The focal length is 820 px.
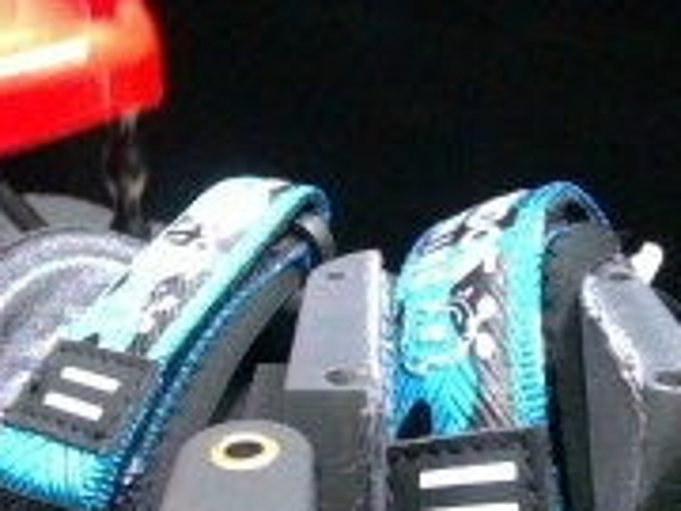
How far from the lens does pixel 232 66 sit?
1.47 meters

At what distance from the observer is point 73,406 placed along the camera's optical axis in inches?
3.60

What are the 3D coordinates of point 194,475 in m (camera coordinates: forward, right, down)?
(0.069, -0.012, 0.018)

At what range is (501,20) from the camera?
1.29 meters

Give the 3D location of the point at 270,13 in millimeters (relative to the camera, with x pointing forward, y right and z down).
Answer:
(1402, -115, -408)

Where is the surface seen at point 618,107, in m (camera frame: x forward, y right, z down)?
(1.304, 0.451, -0.239)

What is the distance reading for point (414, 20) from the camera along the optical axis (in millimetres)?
1332

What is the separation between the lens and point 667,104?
1.28m

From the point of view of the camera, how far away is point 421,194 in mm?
1494

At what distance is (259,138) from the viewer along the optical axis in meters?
1.53

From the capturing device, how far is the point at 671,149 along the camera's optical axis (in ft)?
4.30

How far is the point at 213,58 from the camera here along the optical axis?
1.48m
